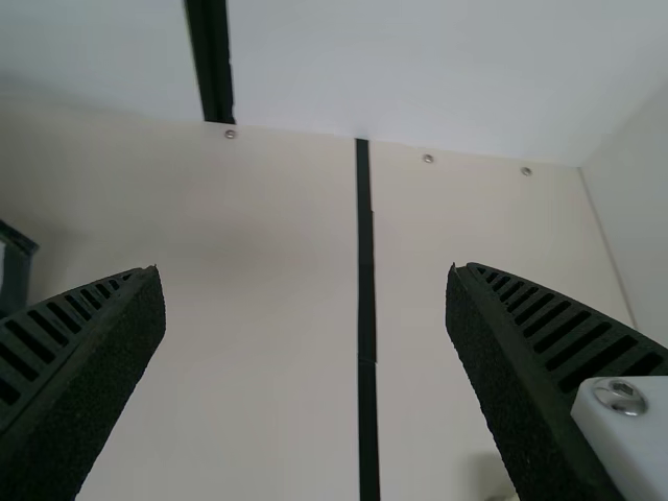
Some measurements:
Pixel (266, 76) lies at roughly 0.462m from the camera.
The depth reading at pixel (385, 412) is 0.374m.
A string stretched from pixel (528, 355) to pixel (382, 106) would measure 0.463m.
